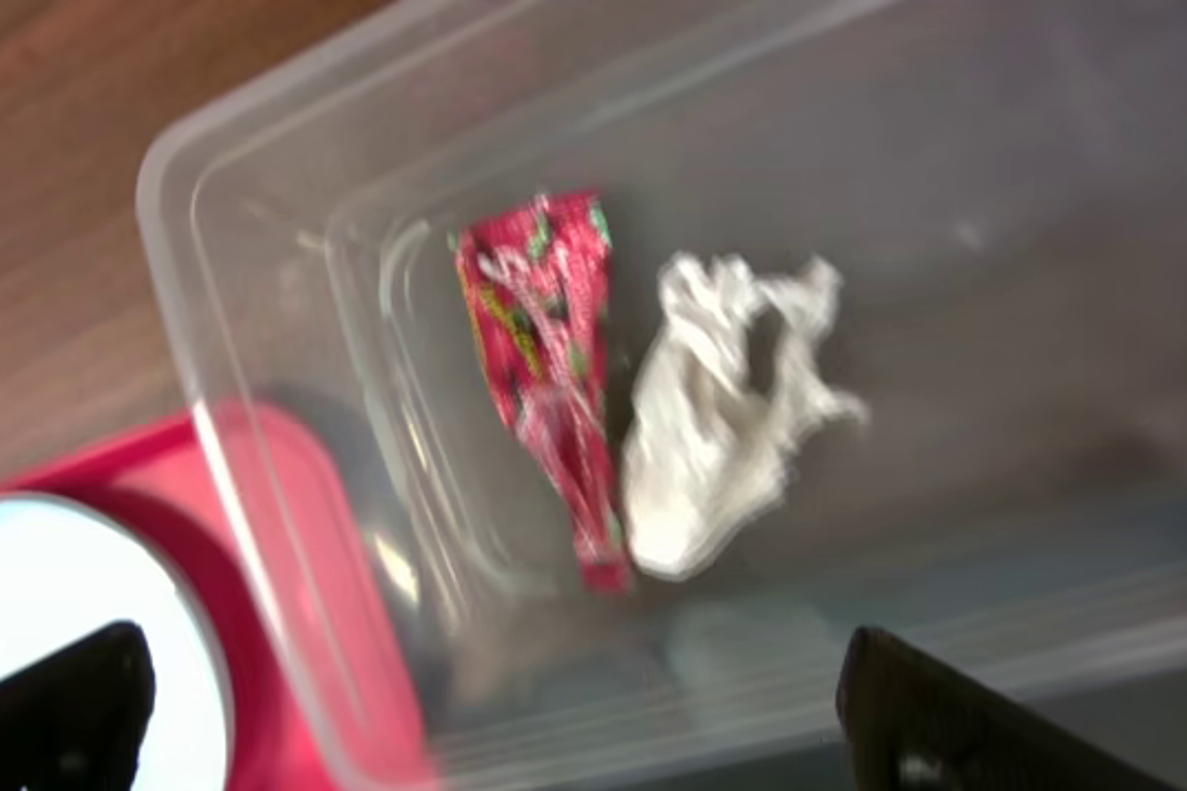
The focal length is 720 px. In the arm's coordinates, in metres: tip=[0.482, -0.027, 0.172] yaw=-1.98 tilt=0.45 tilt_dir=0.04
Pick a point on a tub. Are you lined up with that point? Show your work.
Tub: pixel (991, 264)
Spot straight below the gripper: (590, 487)
Gap right in the image ≈ 0.126 m
Gap up in the image ≈ 0.074 m
Image right, in the arm's axes = (cos(yaw), sin(yaw)) = (cos(-1.98), sin(-1.98)) = (-0.398, -0.917)
Image up, in the arm's axes = (-sin(yaw), cos(yaw)) = (0.917, -0.398)
Move = gap right × image right + gap up × image up = 0.126 × (-0.398, -0.917) + 0.074 × (0.917, -0.398) = (0.018, -0.145) m
Goal = tip + move = (0.482, -0.027) + (0.018, -0.145) = (0.500, -0.172) m
Distance to move = √(0.018² + (-0.145)²) = 0.146 m
Lined up (within 0.02 m)? 0.146 ≥ 0.02, so no
